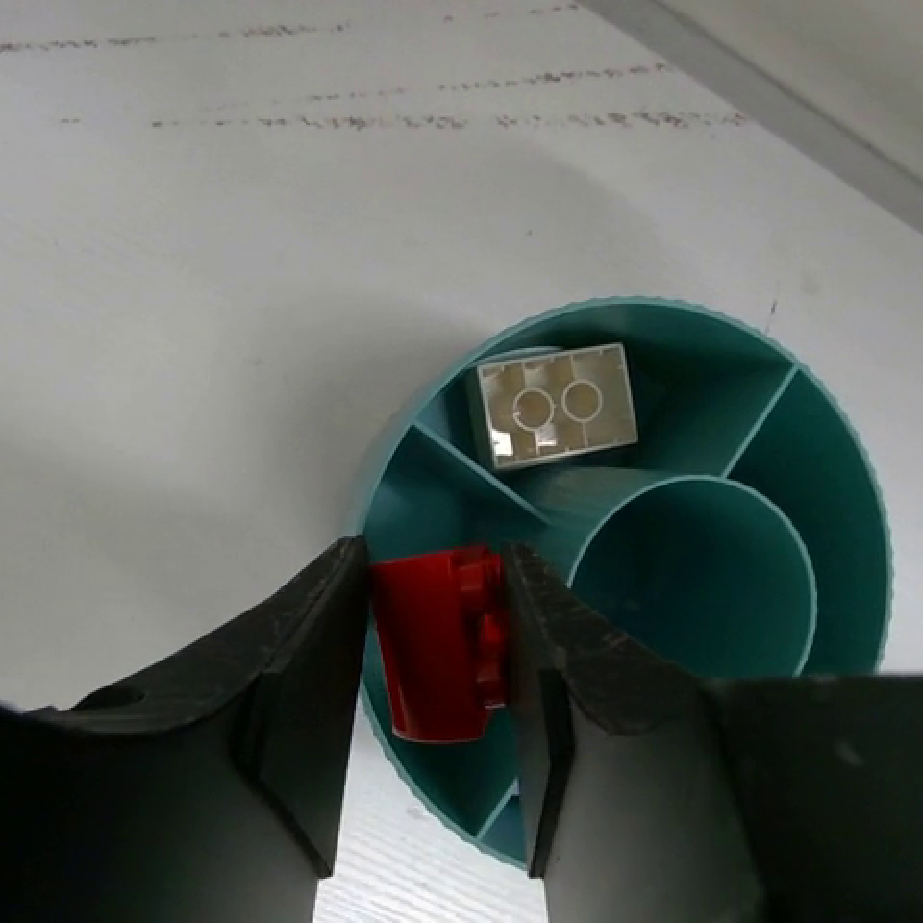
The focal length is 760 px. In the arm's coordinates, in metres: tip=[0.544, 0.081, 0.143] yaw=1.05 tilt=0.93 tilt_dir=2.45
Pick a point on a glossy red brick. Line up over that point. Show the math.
Glossy red brick: pixel (433, 664)
Spot straight below the gripper: (429, 554)
Offset right in the picture ≈ -0.001 m
Offset up in the picture ≈ -0.020 m
Picture right, in the arm's axes = (cos(yaw), sin(yaw)) = (cos(1.05), sin(1.05)) = (0.498, 0.867)
Picture up, in the arm's axes = (-sin(yaw), cos(yaw)) = (-0.867, 0.498)
Move = offset right · picture right + offset up · picture up = -0.001 · (0.498, 0.867) + (-0.020) · (-0.867, 0.498) = (0.017, -0.011) m
New position = tip + move = (0.544, 0.081) + (0.017, -0.011) = (0.561, 0.070) m
Distance to move = √(0.017² + (-0.011)²) = 0.02025 m
Lined up before the move (within 0.02 m)? 0.02025 ≥ 0.02, so no
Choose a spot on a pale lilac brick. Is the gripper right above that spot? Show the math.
Pale lilac brick: pixel (558, 404)
Spot straight below the gripper: (429, 554)
Offset right in the picture ≈ 0.055 m
Offset up in the picture ≈ 0.039 m
Picture right, in the arm's axes = (cos(yaw), sin(yaw)) = (cos(1.05), sin(1.05)) = (0.498, 0.867)
Picture up, in the arm's axes = (-sin(yaw), cos(yaw)) = (-0.867, 0.498)
Move = offset right · picture right + offset up · picture up = 0.055 · (0.498, 0.867) + 0.039 · (-0.867, 0.498) = (-0.006, 0.067) m
New position = tip + move = (0.544, 0.081) + (-0.006, 0.067) = (0.538, 0.148) m
Distance to move = √((-0.006)² + 0.067²) = 0.067 m
Lined up (within 0.02 m)? 0.067 ≥ 0.02, so no
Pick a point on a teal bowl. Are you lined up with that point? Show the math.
Teal bowl: pixel (839, 481)
Spot straight below the gripper: (429, 554)
Offset right in the picture ≈ 0.125 m
Offset up in the picture ≈ 0.014 m
Picture right, in the arm's axes = (cos(yaw), sin(yaw)) = (cos(1.05), sin(1.05)) = (0.498, 0.867)
Picture up, in the arm's axes = (-sin(yaw), cos(yaw)) = (-0.867, 0.498)
Move = offset right · picture right + offset up · picture up = 0.125 · (0.498, 0.867) + 0.014 · (-0.867, 0.498) = (0.050, 0.115) m
New position = tip + move = (0.544, 0.081) + (0.050, 0.115) = (0.594, 0.196) m
Distance to move = √(0.050² + 0.115²) = 0.125 m
Lined up (within 0.02 m)? 0.125 ≥ 0.02, so no
